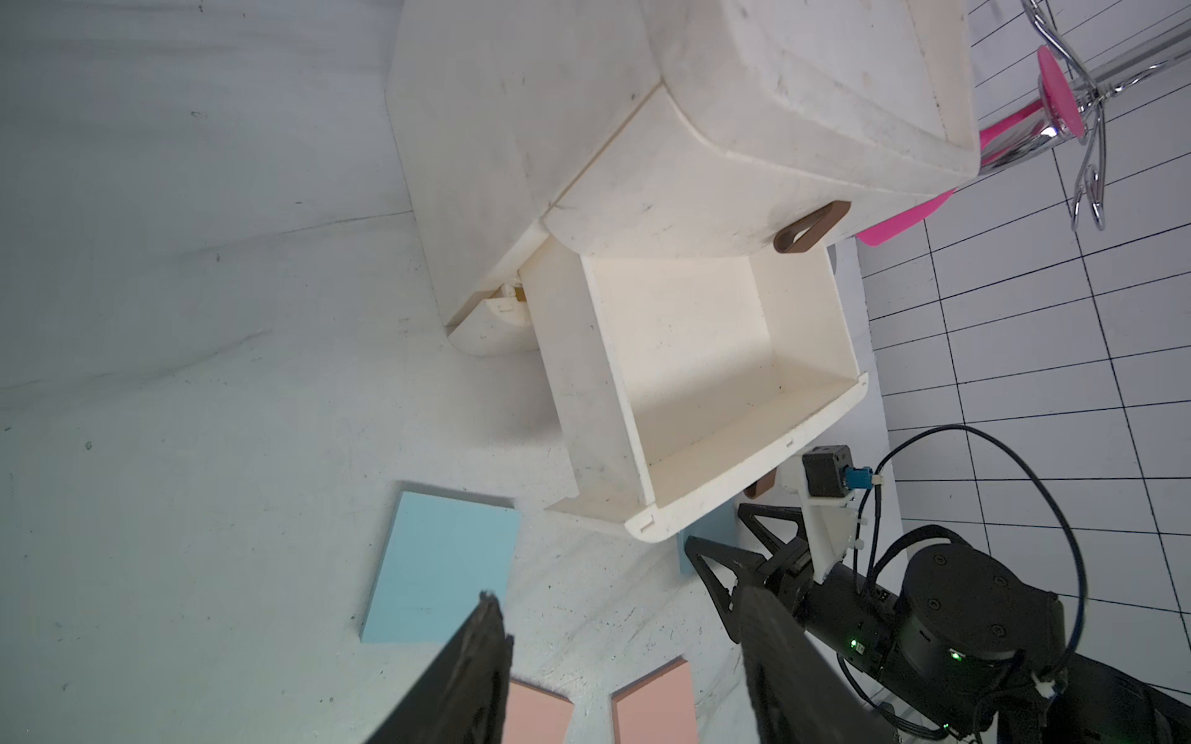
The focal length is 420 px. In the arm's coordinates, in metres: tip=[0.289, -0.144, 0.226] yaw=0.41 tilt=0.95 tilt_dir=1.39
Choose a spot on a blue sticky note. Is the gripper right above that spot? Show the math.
Blue sticky note: pixel (448, 551)
Where the gripper would land: (404, 539)
Gap right in the image ≈ 0.027 m
Gap up in the image ≈ -0.007 m
Image right, in the arm's axes = (cos(yaw), sin(yaw)) = (cos(0.41), sin(0.41)) = (0.917, 0.399)
Image up, in the arm's axes = (-sin(yaw), cos(yaw)) = (-0.399, 0.917)
Move = gap right * image right + gap up * image up = 0.027 * (0.917, 0.399) + (-0.007) * (-0.399, 0.917) = (0.028, 0.004) m
Goal = tip + move = (0.289, -0.144) + (0.028, 0.004) = (0.317, -0.140) m
Length of the move = sqrt(0.028^2 + 0.004^2) = 0.028 m
Lined up (within 0.02 m)? 0.028 >= 0.02, so no
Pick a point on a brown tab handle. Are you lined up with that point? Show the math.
Brown tab handle: pixel (820, 221)
Where the gripper would land: (404, 539)
Gap right in the image ≈ 0.134 m
Gap up in the image ≈ 0.151 m
Image right, in the arm's axes = (cos(yaw), sin(yaw)) = (cos(0.41), sin(0.41)) = (0.917, 0.399)
Image up, in the arm's axes = (-sin(yaw), cos(yaw)) = (-0.399, 0.917)
Move = gap right * image right + gap up * image up = 0.134 * (0.917, 0.399) + 0.151 * (-0.399, 0.917) = (0.063, 0.192) m
Goal = tip + move = (0.289, -0.144) + (0.063, 0.192) = (0.352, 0.048) m
Length of the move = sqrt(0.063^2 + 0.192^2) = 0.202 m
Lined up (within 0.02 m)? 0.202 >= 0.02, so no
